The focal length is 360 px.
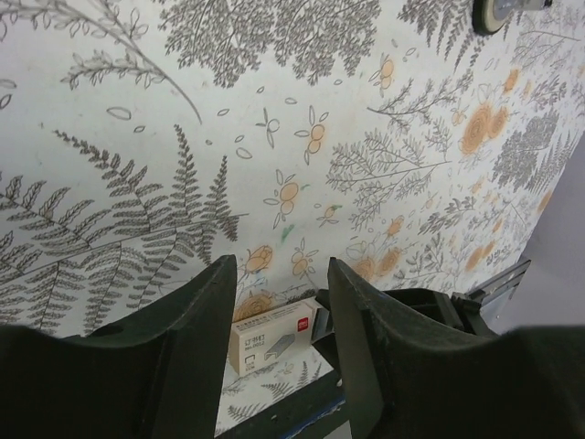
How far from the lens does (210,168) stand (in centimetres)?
16.7

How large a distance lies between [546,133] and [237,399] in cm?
46.8

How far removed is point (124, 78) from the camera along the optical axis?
0.422 feet

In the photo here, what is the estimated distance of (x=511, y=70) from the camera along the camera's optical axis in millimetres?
311

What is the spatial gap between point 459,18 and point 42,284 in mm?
281

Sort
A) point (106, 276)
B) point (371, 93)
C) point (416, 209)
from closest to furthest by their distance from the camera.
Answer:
point (106, 276) < point (371, 93) < point (416, 209)

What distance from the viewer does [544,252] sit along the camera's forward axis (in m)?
0.65

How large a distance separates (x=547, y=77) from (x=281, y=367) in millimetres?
389

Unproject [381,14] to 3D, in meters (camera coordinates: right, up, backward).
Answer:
(0.052, 0.112, -0.191)

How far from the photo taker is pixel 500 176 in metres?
0.41

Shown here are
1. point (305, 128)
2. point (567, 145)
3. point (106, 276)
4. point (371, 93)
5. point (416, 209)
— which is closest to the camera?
point (106, 276)

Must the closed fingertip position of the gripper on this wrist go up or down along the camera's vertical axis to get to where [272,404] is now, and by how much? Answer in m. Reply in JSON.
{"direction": "down", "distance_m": 0.137}

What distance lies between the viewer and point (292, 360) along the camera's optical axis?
0.957ft

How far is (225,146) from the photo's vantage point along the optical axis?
167mm

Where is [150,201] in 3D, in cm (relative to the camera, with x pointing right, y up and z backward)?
(-5.9, 0.9, -15.5)

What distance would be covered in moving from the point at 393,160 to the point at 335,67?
3.71 inches

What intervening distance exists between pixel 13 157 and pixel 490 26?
289 mm

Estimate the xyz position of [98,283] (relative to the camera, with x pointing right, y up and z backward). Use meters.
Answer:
(-0.082, -0.027, -0.157)

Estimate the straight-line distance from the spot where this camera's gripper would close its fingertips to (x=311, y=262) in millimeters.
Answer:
101

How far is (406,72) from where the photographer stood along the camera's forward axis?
224 millimetres

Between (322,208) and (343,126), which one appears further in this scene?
(322,208)

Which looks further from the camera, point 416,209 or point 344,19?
point 416,209

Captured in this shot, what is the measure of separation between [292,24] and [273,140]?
0.05 meters

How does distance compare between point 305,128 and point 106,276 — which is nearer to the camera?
point 106,276

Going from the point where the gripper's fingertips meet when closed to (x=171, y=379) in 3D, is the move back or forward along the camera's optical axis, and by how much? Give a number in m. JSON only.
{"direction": "back", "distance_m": 0.084}

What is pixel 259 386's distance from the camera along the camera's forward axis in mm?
277

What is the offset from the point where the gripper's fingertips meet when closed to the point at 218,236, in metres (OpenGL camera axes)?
(-0.033, 0.011, -0.038)
